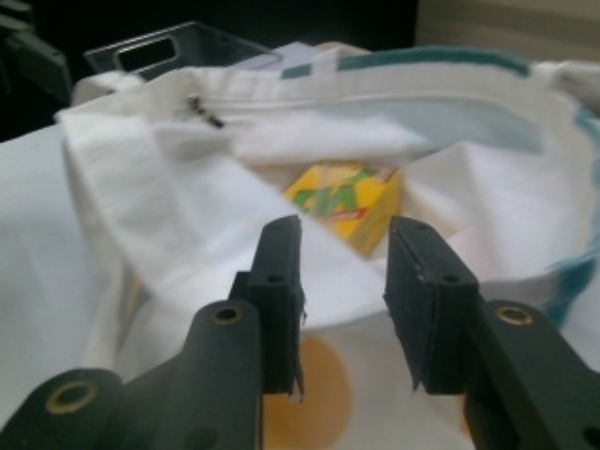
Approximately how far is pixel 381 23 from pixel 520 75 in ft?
4.180

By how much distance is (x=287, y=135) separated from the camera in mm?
322

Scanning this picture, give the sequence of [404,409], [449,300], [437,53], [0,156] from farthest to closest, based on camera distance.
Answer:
[0,156] → [437,53] → [404,409] → [449,300]

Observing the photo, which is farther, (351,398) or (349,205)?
(349,205)

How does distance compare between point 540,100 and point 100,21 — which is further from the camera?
point 100,21

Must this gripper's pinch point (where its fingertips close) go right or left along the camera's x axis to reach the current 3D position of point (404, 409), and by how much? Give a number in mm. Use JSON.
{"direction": "right", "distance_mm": 40}

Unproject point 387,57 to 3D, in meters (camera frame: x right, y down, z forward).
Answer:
(0.060, -0.115, 0.277)

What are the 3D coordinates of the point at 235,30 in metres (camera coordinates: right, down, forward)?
(-0.175, -0.527, 1.106)

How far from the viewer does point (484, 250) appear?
219 mm

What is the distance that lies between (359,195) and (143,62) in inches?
17.52

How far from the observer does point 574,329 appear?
0.226 m

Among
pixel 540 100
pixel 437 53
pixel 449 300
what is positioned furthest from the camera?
pixel 437 53

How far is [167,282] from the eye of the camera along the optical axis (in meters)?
0.148

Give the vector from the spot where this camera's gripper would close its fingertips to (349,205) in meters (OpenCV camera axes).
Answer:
(0.022, -0.019, 0.157)

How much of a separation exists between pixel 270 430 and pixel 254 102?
0.242 metres

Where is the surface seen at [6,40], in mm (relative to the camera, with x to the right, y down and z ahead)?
(-162, -102, 227)

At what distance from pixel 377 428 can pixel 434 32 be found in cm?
174.7

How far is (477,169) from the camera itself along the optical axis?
248 millimetres

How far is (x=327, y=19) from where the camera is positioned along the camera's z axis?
4.051ft

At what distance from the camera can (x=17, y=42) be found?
0.224 m

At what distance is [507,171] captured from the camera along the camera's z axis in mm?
237

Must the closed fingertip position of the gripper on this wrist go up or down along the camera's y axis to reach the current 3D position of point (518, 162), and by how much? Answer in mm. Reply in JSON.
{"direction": "up", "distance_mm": 43}

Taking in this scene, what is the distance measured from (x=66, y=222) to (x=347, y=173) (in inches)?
10.55

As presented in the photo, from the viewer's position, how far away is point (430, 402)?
0.200m

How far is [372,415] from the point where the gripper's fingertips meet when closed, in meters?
0.126

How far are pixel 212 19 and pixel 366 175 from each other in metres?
0.959
